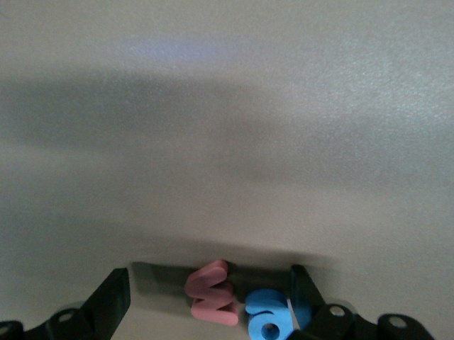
gripper opening for the pink-red letter located at (212, 300) (mm):
23
real distance the light blue letter located at (269, 322) to the pink-red letter located at (212, 300) (mm):
32
